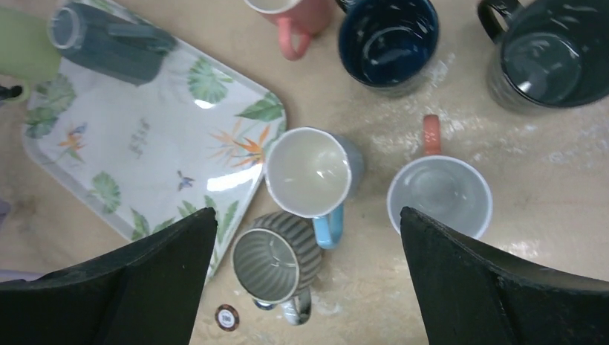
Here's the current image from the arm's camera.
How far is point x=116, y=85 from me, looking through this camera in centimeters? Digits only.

50.3

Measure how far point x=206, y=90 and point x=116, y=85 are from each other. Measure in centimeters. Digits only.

16.9

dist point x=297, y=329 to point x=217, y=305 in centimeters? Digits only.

12.7

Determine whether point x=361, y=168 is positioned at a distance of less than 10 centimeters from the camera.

no

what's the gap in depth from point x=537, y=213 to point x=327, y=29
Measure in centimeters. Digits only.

6.3

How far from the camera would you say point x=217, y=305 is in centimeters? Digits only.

47.3

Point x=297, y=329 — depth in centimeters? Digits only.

43.1

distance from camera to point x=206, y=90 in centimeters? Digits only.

44.8

